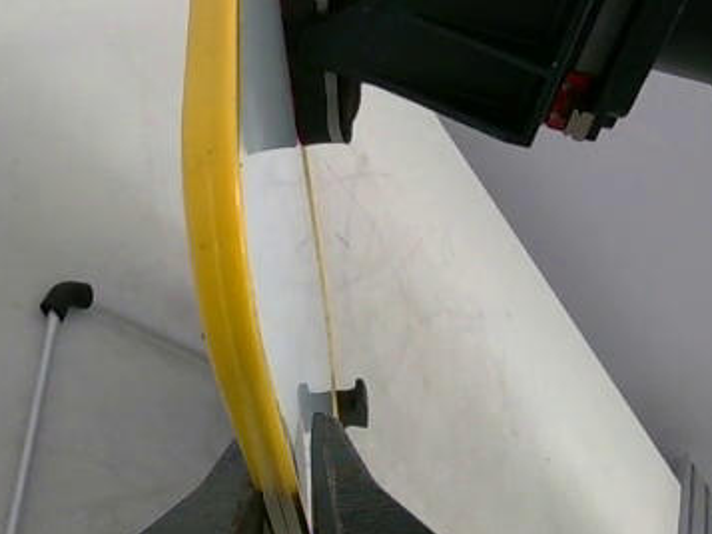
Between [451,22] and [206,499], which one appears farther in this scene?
[451,22]

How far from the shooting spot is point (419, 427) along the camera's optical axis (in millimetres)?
498

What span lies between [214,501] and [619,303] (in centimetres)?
80.2

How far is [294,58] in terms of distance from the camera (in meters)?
0.261

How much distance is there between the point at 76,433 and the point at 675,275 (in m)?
0.669

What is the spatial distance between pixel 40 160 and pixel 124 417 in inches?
5.17

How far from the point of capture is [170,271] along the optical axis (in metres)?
0.395

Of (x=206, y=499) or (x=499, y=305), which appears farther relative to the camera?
(x=499, y=305)

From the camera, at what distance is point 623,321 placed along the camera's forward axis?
2.779ft

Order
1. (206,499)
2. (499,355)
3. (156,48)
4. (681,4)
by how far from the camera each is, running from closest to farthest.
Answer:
(206,499)
(681,4)
(156,48)
(499,355)

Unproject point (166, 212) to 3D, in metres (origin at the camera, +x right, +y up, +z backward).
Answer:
(-0.101, 0.029, -0.416)

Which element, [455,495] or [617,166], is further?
[617,166]

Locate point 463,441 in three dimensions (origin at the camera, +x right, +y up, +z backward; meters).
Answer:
(0.073, -0.119, -0.531)

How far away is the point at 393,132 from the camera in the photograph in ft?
2.302

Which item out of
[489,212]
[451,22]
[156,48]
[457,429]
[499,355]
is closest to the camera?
[451,22]

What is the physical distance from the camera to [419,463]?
1.570 feet

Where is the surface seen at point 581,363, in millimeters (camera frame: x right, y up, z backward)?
(219, -95, -774)

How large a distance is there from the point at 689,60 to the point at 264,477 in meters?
0.193

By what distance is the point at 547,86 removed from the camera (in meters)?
0.236

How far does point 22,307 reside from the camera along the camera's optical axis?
31.7 cm

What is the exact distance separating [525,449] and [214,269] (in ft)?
1.809

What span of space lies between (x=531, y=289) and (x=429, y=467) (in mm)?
322

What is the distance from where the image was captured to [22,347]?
307 millimetres
